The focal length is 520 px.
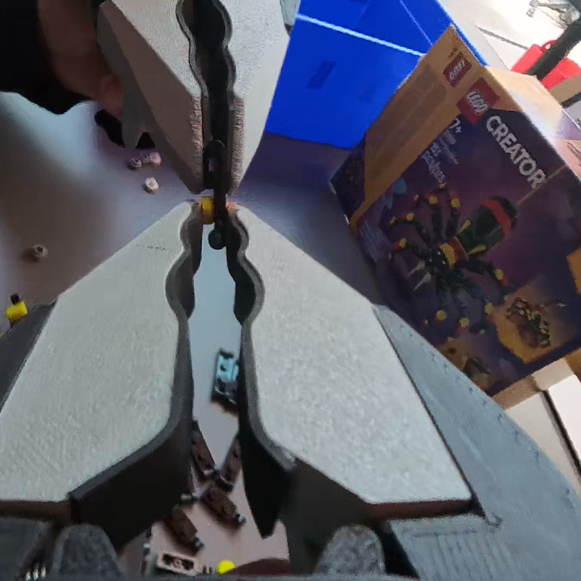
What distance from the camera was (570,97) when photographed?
1.279ft

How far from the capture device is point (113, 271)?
0.101 m

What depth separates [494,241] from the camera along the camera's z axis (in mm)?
305

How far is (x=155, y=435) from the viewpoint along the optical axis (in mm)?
71

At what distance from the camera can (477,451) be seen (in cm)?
7.7

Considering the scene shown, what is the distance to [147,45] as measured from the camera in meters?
0.141

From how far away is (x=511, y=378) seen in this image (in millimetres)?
299

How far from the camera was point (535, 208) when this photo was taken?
287 mm
